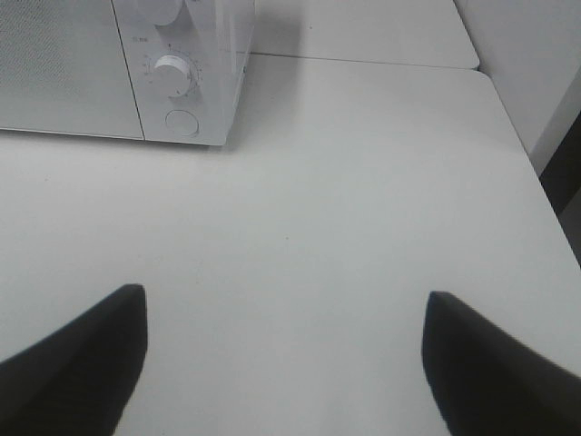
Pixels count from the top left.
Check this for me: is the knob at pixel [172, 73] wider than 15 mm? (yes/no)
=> Yes
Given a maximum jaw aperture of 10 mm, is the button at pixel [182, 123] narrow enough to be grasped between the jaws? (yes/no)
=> No
